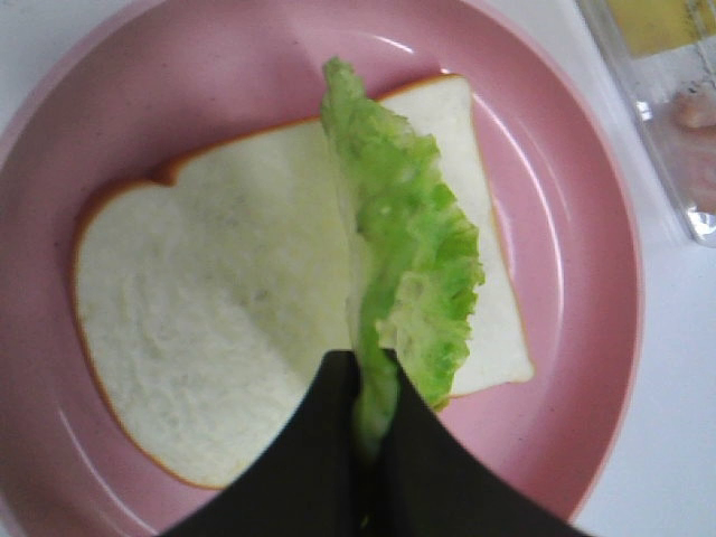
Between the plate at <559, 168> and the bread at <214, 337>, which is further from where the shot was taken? The plate is the farther one.
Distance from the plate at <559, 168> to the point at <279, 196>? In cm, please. Close to 10.5 cm.
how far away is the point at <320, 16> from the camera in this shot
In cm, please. Approximately 16.4 cm.
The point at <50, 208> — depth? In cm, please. Close to 14.1 cm.
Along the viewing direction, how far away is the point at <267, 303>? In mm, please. Approximately 153 mm.
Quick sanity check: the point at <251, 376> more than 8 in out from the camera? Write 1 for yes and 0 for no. 0
